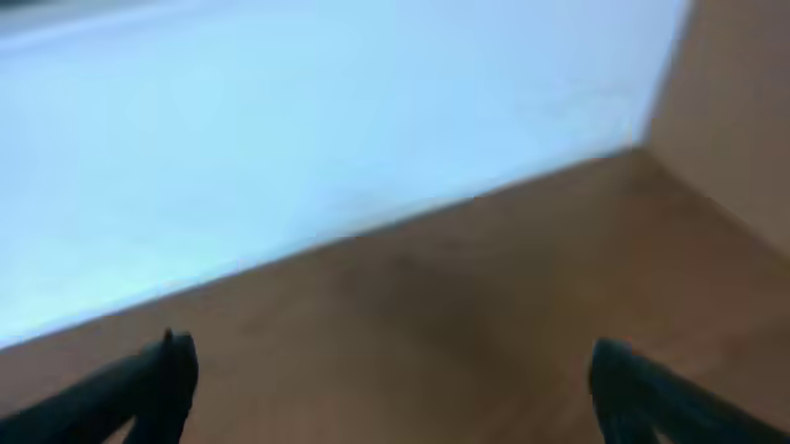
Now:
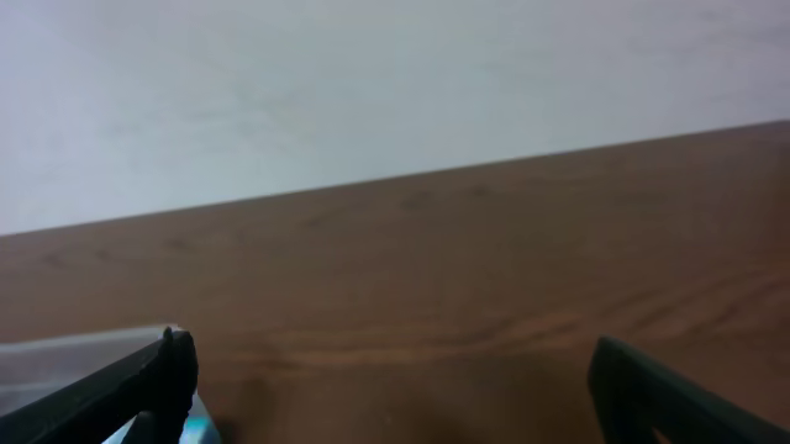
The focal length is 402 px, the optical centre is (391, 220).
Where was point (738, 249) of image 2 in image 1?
[602, 317]
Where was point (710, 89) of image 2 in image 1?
[573, 133]
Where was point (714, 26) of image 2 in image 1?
[575, 89]
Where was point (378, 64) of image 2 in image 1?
[280, 165]
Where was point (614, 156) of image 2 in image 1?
[504, 200]
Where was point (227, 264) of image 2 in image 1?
hidden
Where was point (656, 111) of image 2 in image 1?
[534, 156]
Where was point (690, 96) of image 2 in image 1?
[559, 141]
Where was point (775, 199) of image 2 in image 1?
[621, 252]
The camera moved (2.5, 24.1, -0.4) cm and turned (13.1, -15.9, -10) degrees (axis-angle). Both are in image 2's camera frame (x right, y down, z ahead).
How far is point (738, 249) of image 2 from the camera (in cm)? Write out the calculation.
Same point in image 1: (602, 317)
Lens distortion: small
Without the rotation = (602, 317) rotated by (-13.1, 15.9, 10) degrees = (773, 521)
Shift in y = 521 - 249 = 272 px
Pixels from centre = 521 - 220 = 301 px
Depth = (focal length * move down - pixels from centre * move ahead) / shift = (402 * 24.1 - 301 * (-0.4)) / 272 = (9688.2 - (-120.4)) / 272 = 9808.6 / 272 = 36.1 cm
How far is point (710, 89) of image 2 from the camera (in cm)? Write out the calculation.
Same point in image 1: (573, 133)
Lens distortion: small
Without the rotation = (573, 133) rotated by (-13.1, 15.9, 10) degrees = (734, 268)
Shift in y = 268 - 89 = 179 px
Pixels from centre = 268 - 220 = 48 px
Depth = (focal length * move down - pixels from centre * move ahead) / shift = (402 * 24.1 - 48 * (-0.4)) / 179 = (9688.2 - (-19.2)) / 179 = 9707.4 / 179 = 54.2 cm
